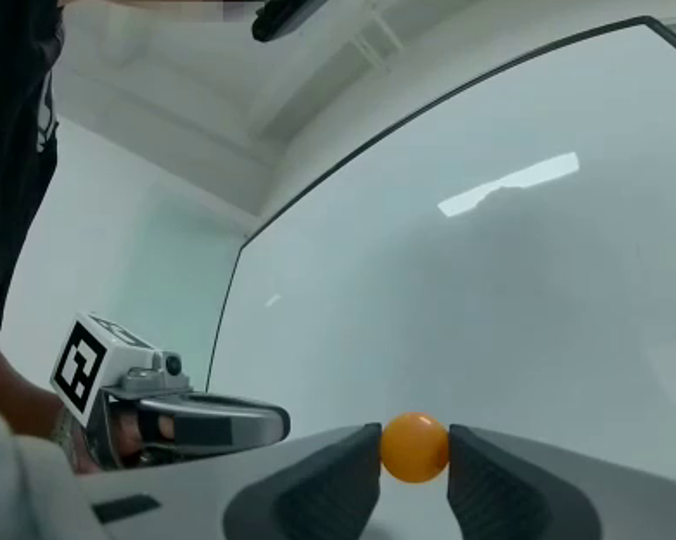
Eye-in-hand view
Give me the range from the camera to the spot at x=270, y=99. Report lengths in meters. It's roughly 2.185 m from the lens.
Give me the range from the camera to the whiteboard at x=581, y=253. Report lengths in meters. It's roughly 0.137 m from the lens.
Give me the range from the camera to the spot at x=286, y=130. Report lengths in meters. It's roughly 2.656 m from the lens.
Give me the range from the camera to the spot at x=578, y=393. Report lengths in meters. It's roughly 0.108 m from the lens.
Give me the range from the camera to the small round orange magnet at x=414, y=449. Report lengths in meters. It's roughly 0.095 m from the lens.
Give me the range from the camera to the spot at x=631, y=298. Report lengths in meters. It's roughly 0.099 m from the lens.
